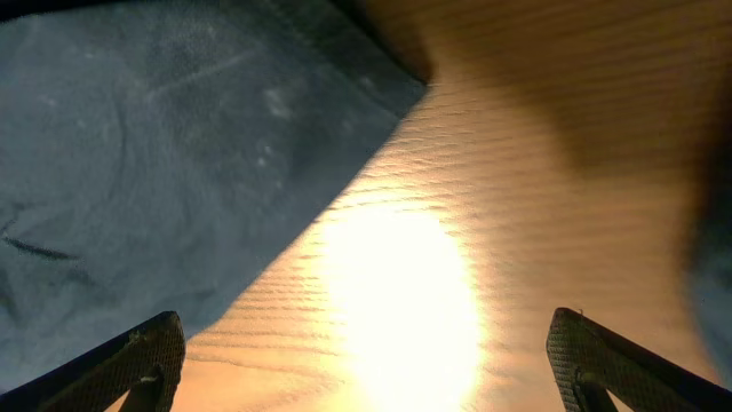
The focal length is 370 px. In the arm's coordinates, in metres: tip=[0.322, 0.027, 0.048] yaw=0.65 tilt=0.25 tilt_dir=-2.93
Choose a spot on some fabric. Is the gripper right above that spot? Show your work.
Fabric: at (201, 112)
Going straight down, the gripper lands at: (395, 244)
Gap right in the image ≈ -0.081 m
Gap up in the image ≈ 0.050 m
Image right, in the arm's axes = (cos(yaw), sin(yaw)) = (cos(0.65), sin(0.65)) = (0.796, 0.605)
Image up, in the arm's axes = (-sin(yaw), cos(yaw)) = (-0.605, 0.796)
Move = gap right × image right + gap up × image up = -0.081 × (0.796, 0.605) + 0.050 × (-0.605, 0.796) = (-0.095, -0.009) m
Target = tip + move = (0.322, 0.027) + (-0.095, -0.009) = (0.227, 0.018) m
Distance to move = √((-0.095)² + (-0.009)²) = 0.095 m
Lined up (within 0.02 m)? 0.095 ≥ 0.02, so no
